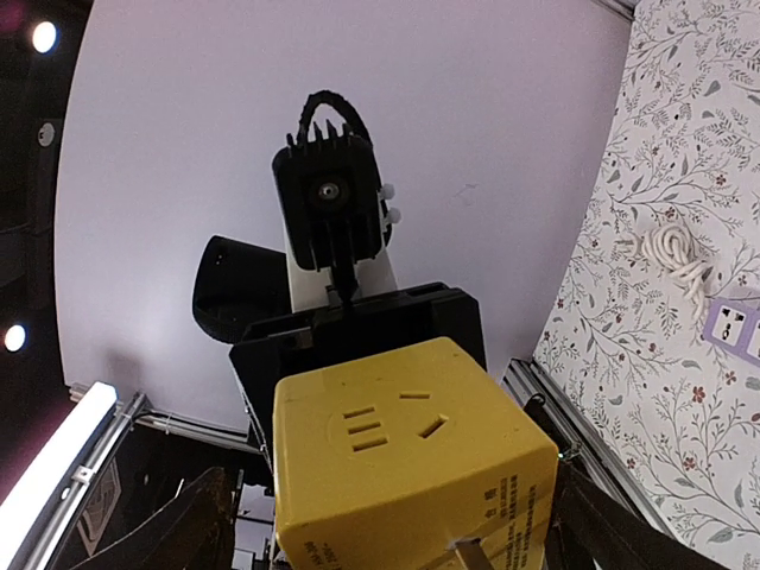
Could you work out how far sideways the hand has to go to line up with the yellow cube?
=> Right 0.4cm.
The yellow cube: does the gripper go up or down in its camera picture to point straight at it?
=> Up.
